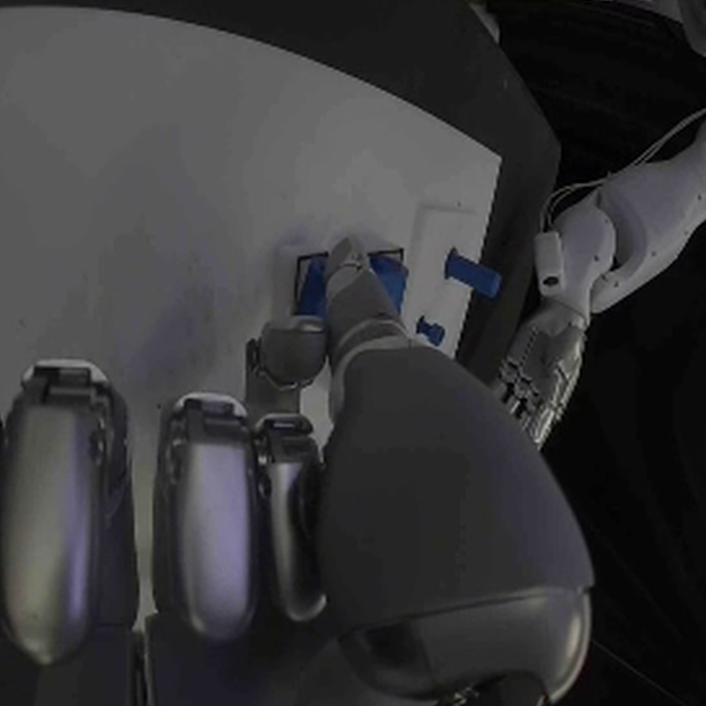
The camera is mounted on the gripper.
closest to lens, the surface at [492, 228] or the board at pixel [151, 161]	The board at pixel [151, 161]
camera range to the surface at [368, 169]	7.2 inches
lens-to-surface at [55, 55] distance	2.4 inches
nearer to lens (the surface at [381, 1] / the surface at [583, 407])	The surface at [381, 1]
depth at the surface at [182, 270]	4.7 inches
distance from the board at pixel [151, 161] to the surface at [583, 407]	38.8 inches
